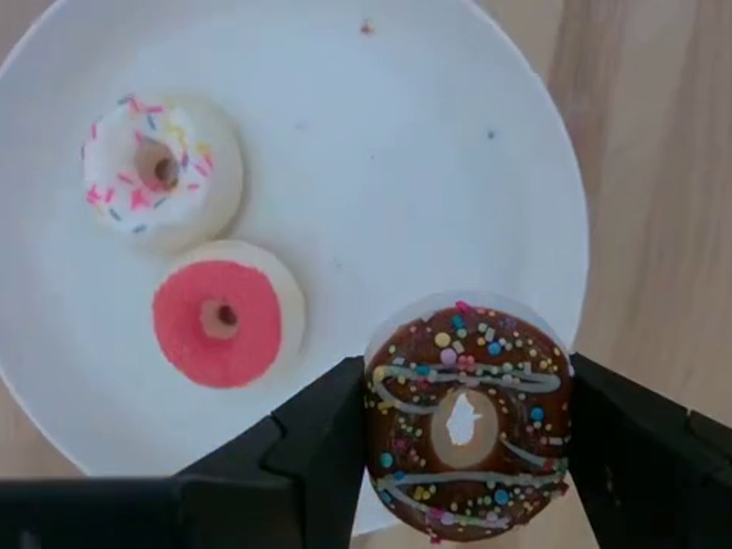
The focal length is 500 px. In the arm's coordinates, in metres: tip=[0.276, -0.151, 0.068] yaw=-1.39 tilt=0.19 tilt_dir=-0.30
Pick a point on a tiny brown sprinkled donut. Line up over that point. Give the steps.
Tiny brown sprinkled donut: at (470, 420)
Where the gripper would land: (456, 364)
Offset right in the picture ≈ -0.002 m
Offset up in the picture ≈ -0.003 m
Picture right, in the arm's axes = (cos(yaw), sin(yaw)) = (cos(-1.39), sin(-1.39)) = (0.180, -0.984)
Picture up, in the arm's axes = (-sin(yaw), cos(yaw)) = (0.984, 0.180)
Move = offset right * picture right + offset up * picture up = -0.002 * (0.180, -0.984) + (-0.003) * (0.984, 0.180) = (-0.003, 0.001) m
New position = tip + move = (0.276, -0.151) + (-0.003, 0.001) = (0.273, -0.150) m
Length of the move = sqrt((-0.003)^2 + 0.001^2) = 0.003 m
Already lined up (within 0.02 m)? 0.003 < 0.02, so yes
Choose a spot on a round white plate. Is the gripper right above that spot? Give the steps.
Round white plate: at (423, 138)
Where the gripper would land: (456, 364)
Offset right in the picture ≈ -0.001 m
Offset up in the picture ≈ 0.055 m
Picture right, in the arm's axes = (cos(yaw), sin(yaw)) = (cos(-1.39), sin(-1.39)) = (0.180, -0.984)
Picture up, in the arm's axes = (-sin(yaw), cos(yaw)) = (0.984, 0.180)
Move = offset right * picture right + offset up * picture up = -0.001 * (0.180, -0.984) + 0.055 * (0.984, 0.180) = (0.054, 0.011) m
New position = tip + move = (0.276, -0.151) + (0.054, 0.011) = (0.330, -0.140) m
Length of the move = sqrt(0.054^2 + 0.011^2) = 0.055 m
Lined up (within 0.02 m)? 0.055 >= 0.02, so no
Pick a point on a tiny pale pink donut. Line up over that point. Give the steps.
Tiny pale pink donut: at (211, 357)
Where the gripper would land: (456, 364)
Offset right in the picture ≈ -0.072 m
Offset up in the picture ≈ -0.014 m
Picture right, in the arm's axes = (cos(yaw), sin(yaw)) = (cos(-1.39), sin(-1.39)) = (0.180, -0.984)
Picture up, in the arm's axes = (-sin(yaw), cos(yaw)) = (0.984, 0.180)
Move = offset right * picture right + offset up * picture up = -0.072 * (0.180, -0.984) + (-0.014) * (0.984, 0.180) = (-0.027, 0.068) m
New position = tip + move = (0.276, -0.151) + (-0.027, 0.068) = (0.249, -0.083) m
Length of the move = sqrt((-0.027)^2 + 0.068^2) = 0.073 m
Already lined up (within 0.02 m)? 0.073 >= 0.02, so no
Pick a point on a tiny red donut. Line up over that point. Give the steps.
Tiny red donut: at (224, 319)
Where the gripper would land: (456, 364)
Offset right in the picture ≈ -0.068 m
Offset up in the picture ≈ -0.004 m
Picture right, in the arm's axes = (cos(yaw), sin(yaw)) = (cos(-1.39), sin(-1.39)) = (0.180, -0.984)
Picture up, in the arm's axes = (-sin(yaw), cos(yaw)) = (0.984, 0.180)
Move = offset right * picture right + offset up * picture up = -0.068 * (0.180, -0.984) + (-0.004) * (0.984, 0.180) = (-0.016, 0.066) m
New position = tip + move = (0.276, -0.151) + (-0.016, 0.066) = (0.260, -0.085) m
Length of the move = sqrt((-0.016)^2 + 0.066^2) = 0.068 m
Already lined up (within 0.02 m)? 0.068 >= 0.02, so no
